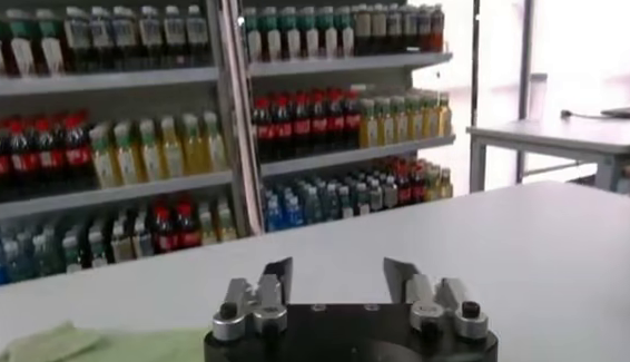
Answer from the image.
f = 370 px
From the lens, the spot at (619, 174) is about 95 cm away.
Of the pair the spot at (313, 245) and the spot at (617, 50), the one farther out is the spot at (617, 50).
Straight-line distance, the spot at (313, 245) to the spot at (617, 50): 293 cm.
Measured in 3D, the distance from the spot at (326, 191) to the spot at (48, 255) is 94 cm.
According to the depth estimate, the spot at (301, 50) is 134 cm from the camera.
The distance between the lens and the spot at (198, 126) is 127 cm.
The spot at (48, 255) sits 113 cm from the camera.
